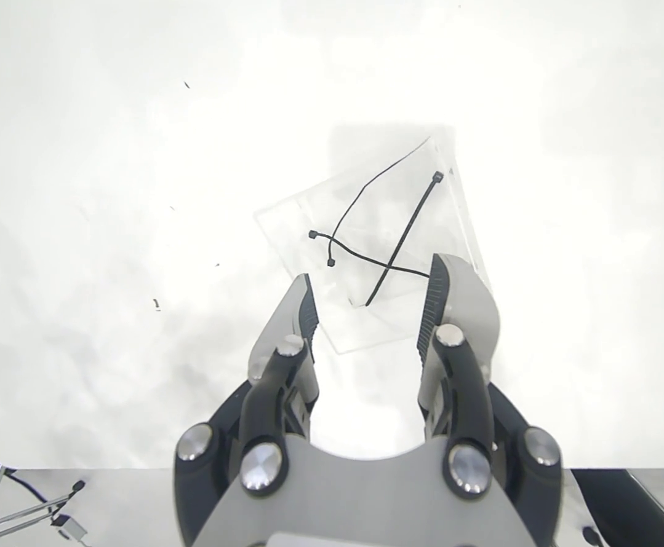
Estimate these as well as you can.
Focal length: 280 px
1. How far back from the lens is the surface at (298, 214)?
From the lens, the surface at (298, 214) is about 18.0 centimeters away.
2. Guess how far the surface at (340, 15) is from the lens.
In this image, the depth of the surface at (340, 15) is roughly 13.0 centimeters.
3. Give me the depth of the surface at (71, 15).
The camera is separated from the surface at (71, 15) by 17.3 centimeters.
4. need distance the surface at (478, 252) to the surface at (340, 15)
Taking depth into account, the surface at (478, 252) and the surface at (340, 15) are 14.0 centimeters apart.
